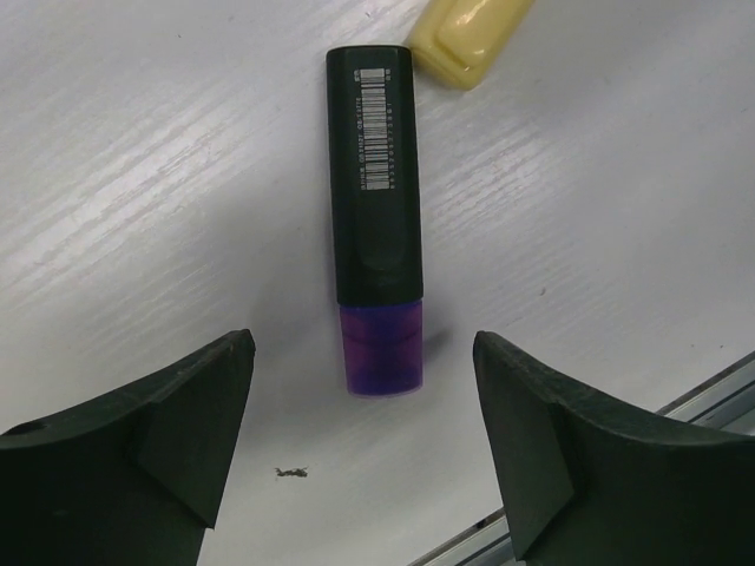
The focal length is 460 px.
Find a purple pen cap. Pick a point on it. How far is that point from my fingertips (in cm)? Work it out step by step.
Where the fingertips would meet: at (362, 339), depth ≈ 14.9 cm
Purple pen cap: at (381, 335), depth ≈ 14.5 cm
Forward = object depth − fingertip depth = 14.5 − 14.9 = -0.4 cm
Right of the fingertips ≈ 0.6 cm
Down from the fingertips ≈ -0.2 cm
Total distance = √(forward² + right² + down²) = √((-0.4)² + 0.6² + (-0.2)²) = 0.7 cm
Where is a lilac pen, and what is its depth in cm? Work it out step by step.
Location: (371, 81)
Opposite edges: (368, 46), (384, 395)
Apparent size = √((384 − 368)² + (395 − 46)²) = 349 px
True size ≈ 10.4 cm
Distance = focal length × true size ÷ apparent size = 460 × 10.4 ÷ 349 = 13.7 cm
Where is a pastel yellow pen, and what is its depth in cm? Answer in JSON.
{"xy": [457, 38], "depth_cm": 12.1}
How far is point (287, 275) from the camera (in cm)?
15.0
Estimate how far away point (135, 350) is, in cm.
15.0
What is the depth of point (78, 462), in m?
0.066
